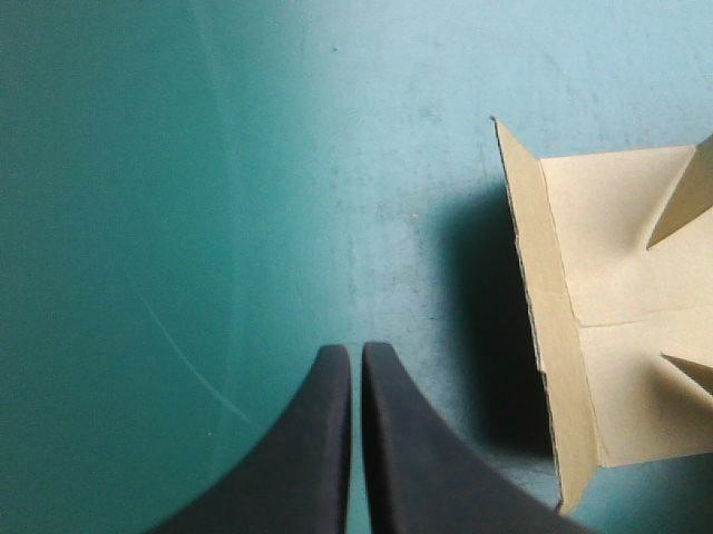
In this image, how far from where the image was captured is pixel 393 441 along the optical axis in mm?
79

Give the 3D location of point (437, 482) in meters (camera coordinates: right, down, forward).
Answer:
(0.011, 0.030, 0.068)

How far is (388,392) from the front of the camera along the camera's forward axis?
93 millimetres

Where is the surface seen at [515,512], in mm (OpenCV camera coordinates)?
(18, 30, 61)

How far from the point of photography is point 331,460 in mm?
75

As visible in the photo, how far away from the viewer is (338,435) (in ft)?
0.273

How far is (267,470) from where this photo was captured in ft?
0.235

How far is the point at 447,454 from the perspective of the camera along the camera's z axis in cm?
7.5

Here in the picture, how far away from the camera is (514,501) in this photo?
6.4cm

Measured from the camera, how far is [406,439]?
0.079 meters

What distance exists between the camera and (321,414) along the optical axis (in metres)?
0.086
